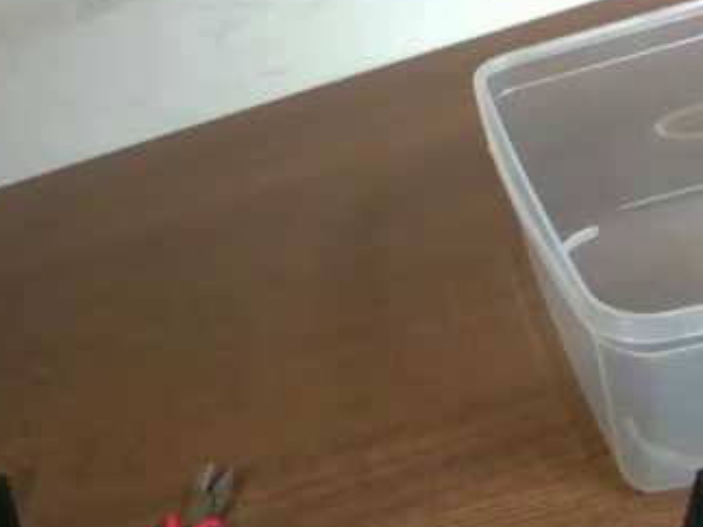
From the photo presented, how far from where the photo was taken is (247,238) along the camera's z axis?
454 millimetres

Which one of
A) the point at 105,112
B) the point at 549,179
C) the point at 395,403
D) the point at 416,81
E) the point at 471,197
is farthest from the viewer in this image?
the point at 105,112

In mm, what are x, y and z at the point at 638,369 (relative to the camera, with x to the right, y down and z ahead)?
(82, 30, 201)

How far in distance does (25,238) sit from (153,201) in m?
0.107

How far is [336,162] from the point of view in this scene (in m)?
0.498

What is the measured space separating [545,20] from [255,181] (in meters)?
0.281

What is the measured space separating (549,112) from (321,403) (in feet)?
0.568

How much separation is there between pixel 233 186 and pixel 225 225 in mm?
49

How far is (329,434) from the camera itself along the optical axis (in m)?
0.309

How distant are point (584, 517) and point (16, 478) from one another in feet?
0.858

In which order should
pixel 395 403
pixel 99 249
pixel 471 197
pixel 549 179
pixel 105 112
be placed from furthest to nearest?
pixel 105 112
pixel 99 249
pixel 471 197
pixel 549 179
pixel 395 403

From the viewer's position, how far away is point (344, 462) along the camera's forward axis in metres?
0.295

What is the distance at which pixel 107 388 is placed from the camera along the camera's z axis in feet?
1.232

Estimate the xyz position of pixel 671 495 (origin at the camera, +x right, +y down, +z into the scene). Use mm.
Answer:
(111, 81, 244)

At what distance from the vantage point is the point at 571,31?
1.820 feet

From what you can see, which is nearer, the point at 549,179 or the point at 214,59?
the point at 549,179

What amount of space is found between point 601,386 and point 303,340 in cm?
17.1

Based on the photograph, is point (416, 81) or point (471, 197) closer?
point (471, 197)

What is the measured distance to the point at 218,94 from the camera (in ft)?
1.985

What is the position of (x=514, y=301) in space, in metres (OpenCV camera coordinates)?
(0.079, 0.018, 0.341)

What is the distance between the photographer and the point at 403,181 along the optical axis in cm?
45.2

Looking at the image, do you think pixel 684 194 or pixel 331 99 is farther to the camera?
pixel 331 99

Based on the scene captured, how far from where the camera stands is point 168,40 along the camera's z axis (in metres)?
0.575
